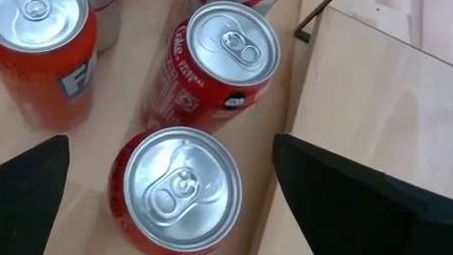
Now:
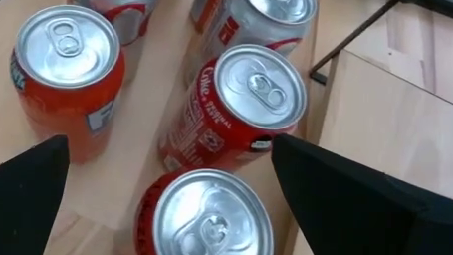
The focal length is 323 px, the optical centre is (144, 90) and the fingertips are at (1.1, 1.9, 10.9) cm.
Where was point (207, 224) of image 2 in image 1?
[177, 179]
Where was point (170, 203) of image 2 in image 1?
[141, 161]
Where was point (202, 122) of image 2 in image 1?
[176, 81]
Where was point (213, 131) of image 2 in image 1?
[187, 91]
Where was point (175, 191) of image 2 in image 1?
[146, 150]
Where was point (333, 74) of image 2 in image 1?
[316, 31]
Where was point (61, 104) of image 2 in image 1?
[32, 69]
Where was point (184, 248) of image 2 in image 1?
[155, 203]
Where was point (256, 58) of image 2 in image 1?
[230, 15]
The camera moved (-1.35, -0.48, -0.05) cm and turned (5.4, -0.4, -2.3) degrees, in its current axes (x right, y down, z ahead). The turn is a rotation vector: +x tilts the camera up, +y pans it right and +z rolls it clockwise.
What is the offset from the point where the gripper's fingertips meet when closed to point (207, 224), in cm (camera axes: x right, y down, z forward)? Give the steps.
Match in image 1: (177, 179)
Lens distortion: small
Corrected for the turn = (177, 179) rotated by (-5.4, 0.4, 2.3) degrees = (176, 214)
Parallax in x = 176 − 207 = -31 px
Pixels from centre = 176 − 144 = 32 px
Depth = (focal length × move right − pixels from centre × move ahead) / parallax = (323 × (-1.35) − 32 × (-0.05)) / (-31) = (-436.05 − (-1.6)) / (-31) = -434.45 / (-31) = 14.0 cm
Right of the camera = (x − centre x) × depth / focal length = (207 − 144) × 14.0 / 323 = 2.7 cm
Down from the camera = (y − centre y) × depth / focal length = (224 − 90) × 14.0 / 323 = 5.8 cm
From the fingertips = (right, down, depth) − fingertips = (2.7, 5.8, 14.0) − (1.1, 1.9, 10.9) = (1.6, 3.9, 3.1) cm
Between the fingers? no
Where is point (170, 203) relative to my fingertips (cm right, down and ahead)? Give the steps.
Match in image 1: (141, 161)
Lens distortion: small
Corrected for the turn = (141, 161) rotated by (-5.4, 0.4, 2.3) degrees = (140, 194)
Parallax in x = 140 − 170 = -30 px
Pixels from centre = 140 − 144 = -4 px
Depth = (focal length × move right − pixels from centre × move ahead) / parallax = (323 × (-1.35) − (-4) × (-0.05)) / (-30) = (-436.05 − 0.2) / (-30) = -436.25 / (-30) = 14.5 cm
Right of the camera = (x − centre x) × depth / focal length = (170 − 144) × 14.5 / 323 = 1.2 cm
Down from the camera = (y − centre y) × depth / focal length = (203 − 90) × 14.5 / 323 = 5.1 cm
From the fingertips = (right, down, depth) − fingertips = (1.2, 5.1, 14.5) − (1.1, 1.9, 10.9) = (0.1, 3.2, 3.6) cm
Between the fingers? no
